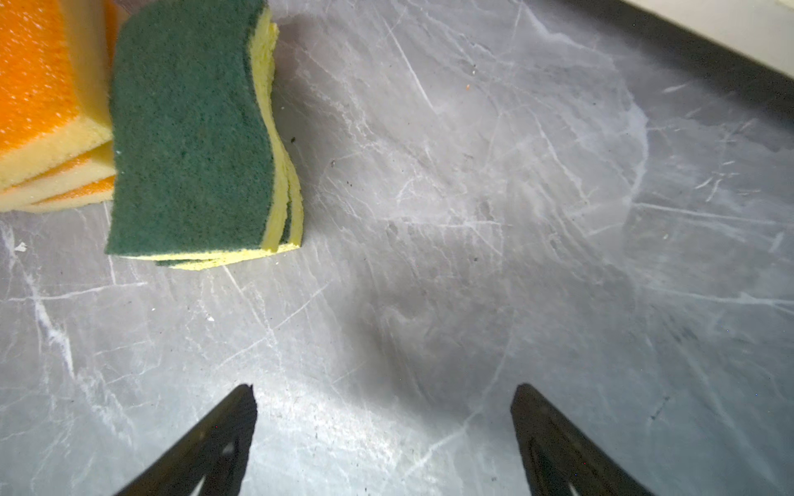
- Which direction should the orange-topped sponge @ (62,131) be nudged, left or right, to bring it sideways toward the green-topped sponge @ (208,184) in the picture?
= right
- Seen through the front of a slide of this image, which side holds the green-topped sponge @ (208,184), left or right?
= left
